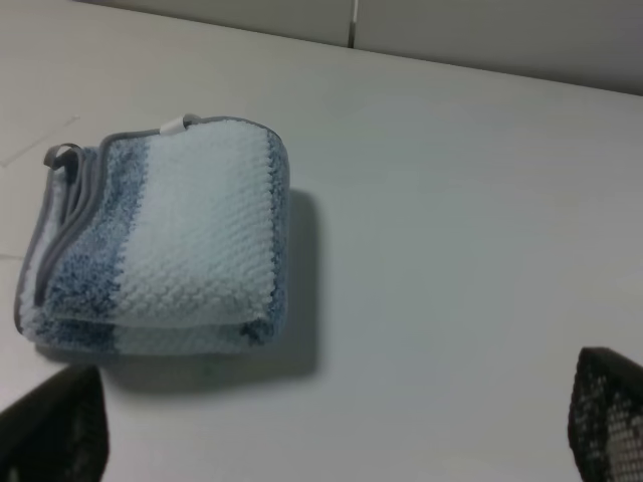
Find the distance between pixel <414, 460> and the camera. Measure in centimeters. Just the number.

38.2

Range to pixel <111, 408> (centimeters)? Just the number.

39.1

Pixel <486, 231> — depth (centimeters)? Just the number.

51.5

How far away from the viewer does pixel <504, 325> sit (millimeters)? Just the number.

452

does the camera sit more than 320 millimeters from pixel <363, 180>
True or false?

True

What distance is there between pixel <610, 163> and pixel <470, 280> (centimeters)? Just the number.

21.4

